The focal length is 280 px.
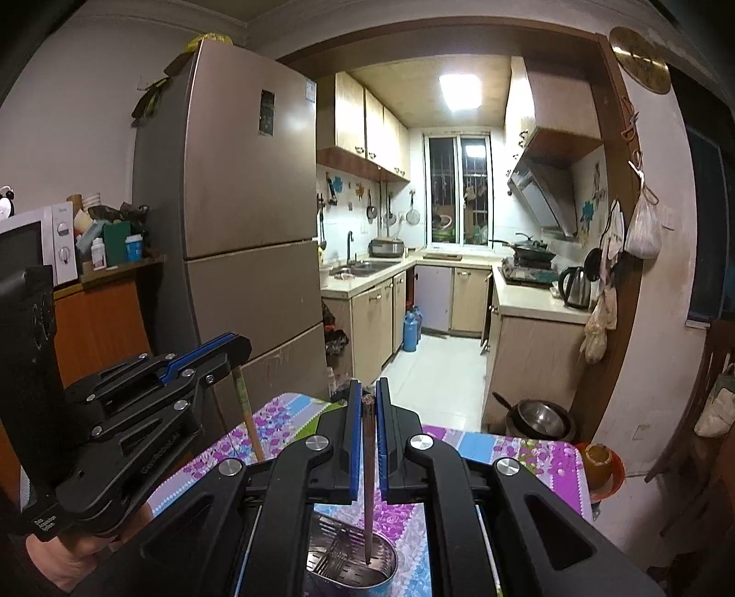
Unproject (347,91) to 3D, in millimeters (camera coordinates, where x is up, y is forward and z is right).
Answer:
(1503, 1493, -124)

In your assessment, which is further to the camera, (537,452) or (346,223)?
(346,223)

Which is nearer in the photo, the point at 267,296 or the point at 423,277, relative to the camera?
the point at 267,296

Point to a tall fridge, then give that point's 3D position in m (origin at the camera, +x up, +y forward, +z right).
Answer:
[239, 184], at (0.370, 0.699, -0.365)

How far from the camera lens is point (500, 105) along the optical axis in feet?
5.992

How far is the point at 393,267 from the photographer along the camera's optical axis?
7.567ft

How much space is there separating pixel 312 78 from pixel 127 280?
144.1cm

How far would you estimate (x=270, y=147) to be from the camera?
2.490 ft

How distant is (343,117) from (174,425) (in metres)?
1.924

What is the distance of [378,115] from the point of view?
197.0cm

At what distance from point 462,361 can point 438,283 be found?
2.704 ft

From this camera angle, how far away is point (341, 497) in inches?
2.56

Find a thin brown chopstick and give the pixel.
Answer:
[369,482]

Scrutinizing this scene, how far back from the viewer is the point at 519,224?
8.588 ft

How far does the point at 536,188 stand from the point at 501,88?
908mm

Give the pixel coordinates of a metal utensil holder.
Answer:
[354,567]

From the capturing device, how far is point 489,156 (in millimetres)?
2605

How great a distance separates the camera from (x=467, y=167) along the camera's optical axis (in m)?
2.783

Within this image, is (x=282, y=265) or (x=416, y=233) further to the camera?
(x=416, y=233)

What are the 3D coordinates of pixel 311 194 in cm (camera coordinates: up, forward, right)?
(44.4, 99.4, -20.6)

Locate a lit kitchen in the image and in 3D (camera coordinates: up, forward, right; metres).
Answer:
[460, 230], at (0.951, 3.059, 1.087)
